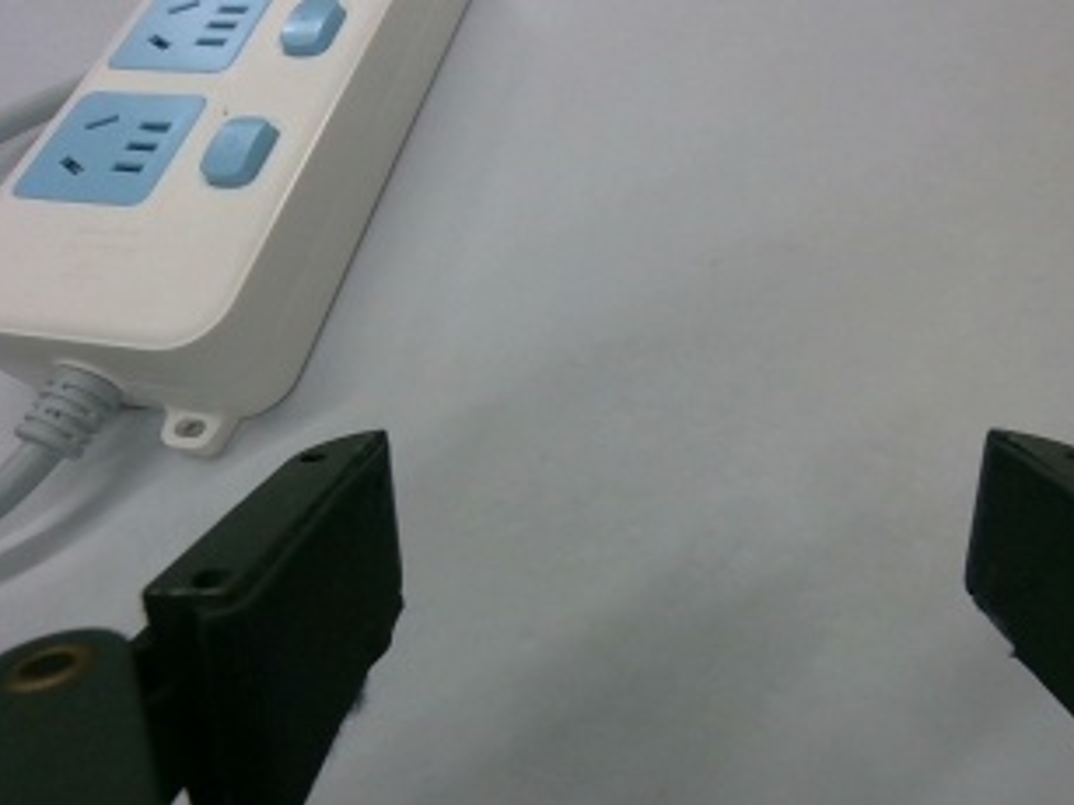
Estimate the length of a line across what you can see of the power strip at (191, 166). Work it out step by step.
True span ≈ 7.4 cm
Edge pixels: (64, 108), (353, 240)
Apparent span = √((353 - 64)² + (240 - 108)²) = 318 px
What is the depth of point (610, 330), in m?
0.167
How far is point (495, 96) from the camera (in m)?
0.208
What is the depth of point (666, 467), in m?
0.150
